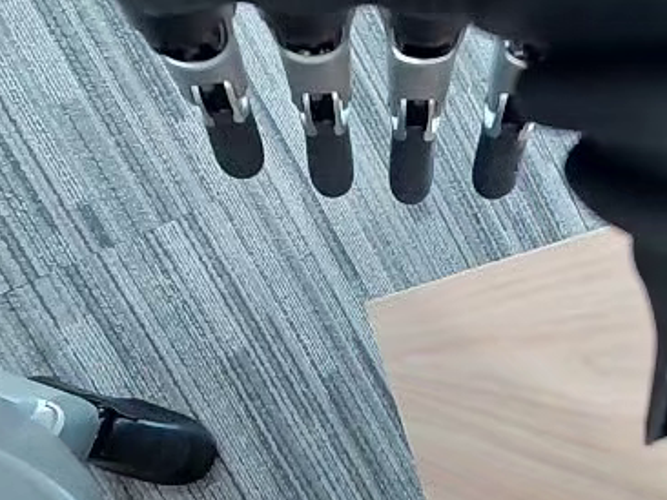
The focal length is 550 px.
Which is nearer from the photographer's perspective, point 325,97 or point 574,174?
point 574,174

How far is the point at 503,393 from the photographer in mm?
374

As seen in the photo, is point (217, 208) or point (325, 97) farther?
point (217, 208)

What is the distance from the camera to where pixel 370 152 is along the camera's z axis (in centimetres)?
69.2

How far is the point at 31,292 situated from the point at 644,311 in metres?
0.525

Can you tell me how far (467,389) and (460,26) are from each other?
352 mm

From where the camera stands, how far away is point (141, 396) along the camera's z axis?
0.560 m

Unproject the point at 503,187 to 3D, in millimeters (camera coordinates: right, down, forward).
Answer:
(50, -19, 159)

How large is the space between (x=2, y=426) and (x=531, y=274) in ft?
0.864

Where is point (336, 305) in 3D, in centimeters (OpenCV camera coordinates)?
(0.5, 6.4, 63.7)

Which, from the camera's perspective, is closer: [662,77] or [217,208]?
[662,77]

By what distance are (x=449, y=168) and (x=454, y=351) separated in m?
0.355

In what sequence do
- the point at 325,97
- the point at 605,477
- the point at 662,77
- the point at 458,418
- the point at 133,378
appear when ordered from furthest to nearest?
1. the point at 133,378
2. the point at 458,418
3. the point at 605,477
4. the point at 325,97
5. the point at 662,77

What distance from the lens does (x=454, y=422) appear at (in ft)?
1.503

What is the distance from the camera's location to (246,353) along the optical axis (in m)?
0.596

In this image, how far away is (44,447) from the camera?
0.779 feet

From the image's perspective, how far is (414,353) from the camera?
0.494m

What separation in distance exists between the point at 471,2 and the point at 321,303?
584mm

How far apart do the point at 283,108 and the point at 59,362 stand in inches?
14.01

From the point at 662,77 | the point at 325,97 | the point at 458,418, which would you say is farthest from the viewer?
the point at 458,418

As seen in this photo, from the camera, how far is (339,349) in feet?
2.056

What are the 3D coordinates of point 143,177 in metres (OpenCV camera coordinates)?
(-0.193, -0.073, 0.604)

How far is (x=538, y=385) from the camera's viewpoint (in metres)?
0.335
